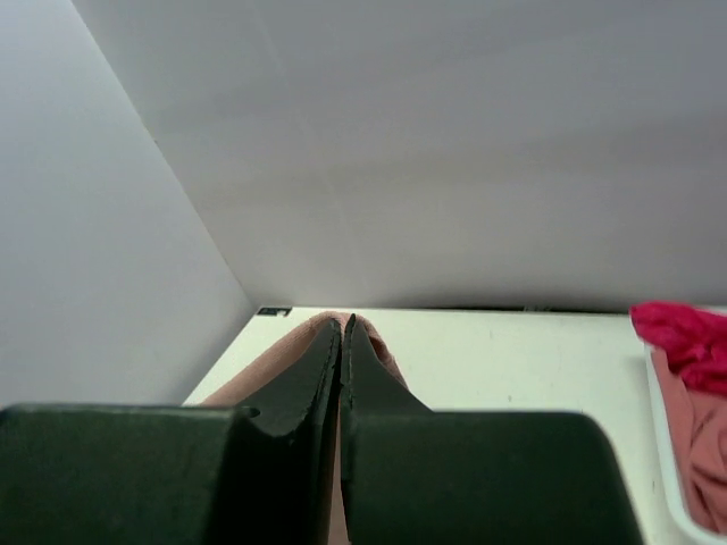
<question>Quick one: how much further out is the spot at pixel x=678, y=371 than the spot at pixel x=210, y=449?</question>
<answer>Looks like 57.9 centimetres.</answer>
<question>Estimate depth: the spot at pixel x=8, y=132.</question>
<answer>Roughly 76.8 centimetres from the viewpoint.</answer>
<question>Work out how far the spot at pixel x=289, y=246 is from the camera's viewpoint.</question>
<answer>Maybe 107.7 centimetres.</answer>
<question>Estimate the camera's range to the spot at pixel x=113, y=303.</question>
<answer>It's roughly 92.2 centimetres from the lens.</answer>
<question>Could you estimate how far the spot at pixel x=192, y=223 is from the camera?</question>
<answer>It's roughly 109.8 centimetres from the lens.</answer>
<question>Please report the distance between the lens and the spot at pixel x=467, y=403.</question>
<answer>Maybe 77.2 centimetres.</answer>
